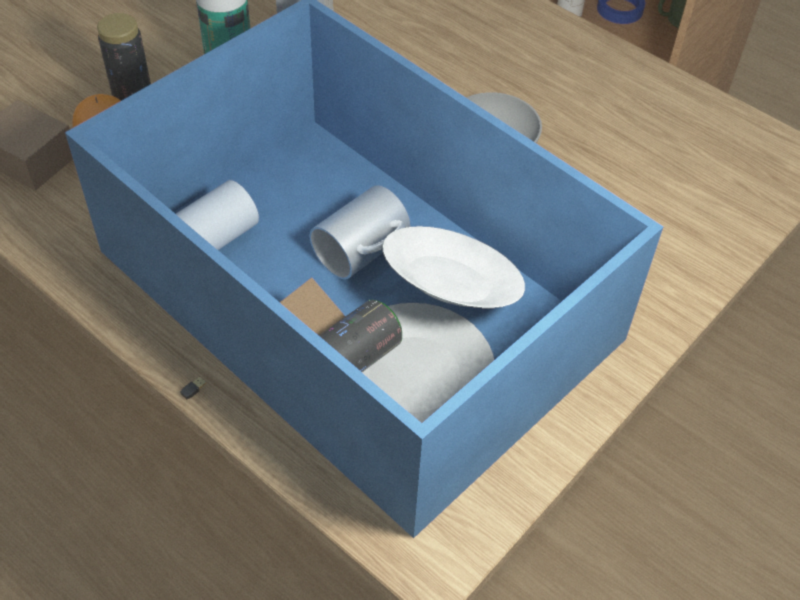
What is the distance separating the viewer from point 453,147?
54.64 inches

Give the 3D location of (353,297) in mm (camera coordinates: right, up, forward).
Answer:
(-62, 3, 1401)

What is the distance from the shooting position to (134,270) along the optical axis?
138.1 centimetres

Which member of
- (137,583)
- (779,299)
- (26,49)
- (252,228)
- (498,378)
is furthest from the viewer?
(779,299)

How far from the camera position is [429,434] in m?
1.026

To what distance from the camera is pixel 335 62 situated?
1.477 m

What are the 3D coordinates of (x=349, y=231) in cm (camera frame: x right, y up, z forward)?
(-6.6, 8.9, 136.8)

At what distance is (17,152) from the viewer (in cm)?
147.1

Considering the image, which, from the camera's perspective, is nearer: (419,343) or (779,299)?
(419,343)

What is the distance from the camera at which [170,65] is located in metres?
1.690

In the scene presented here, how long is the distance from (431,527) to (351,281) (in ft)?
1.225

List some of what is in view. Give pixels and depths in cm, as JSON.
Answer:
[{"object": "USB stick", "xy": [192, 388], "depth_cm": 129.8}, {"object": "jar", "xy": [123, 55], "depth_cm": 151.8}]

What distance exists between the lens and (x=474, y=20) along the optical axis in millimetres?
1784

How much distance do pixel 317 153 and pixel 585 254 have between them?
46.8cm

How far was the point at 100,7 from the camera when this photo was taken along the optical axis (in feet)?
5.833

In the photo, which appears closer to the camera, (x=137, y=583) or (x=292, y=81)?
(x=292, y=81)

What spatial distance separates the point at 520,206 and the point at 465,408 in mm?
384

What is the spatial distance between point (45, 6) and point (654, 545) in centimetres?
148.9
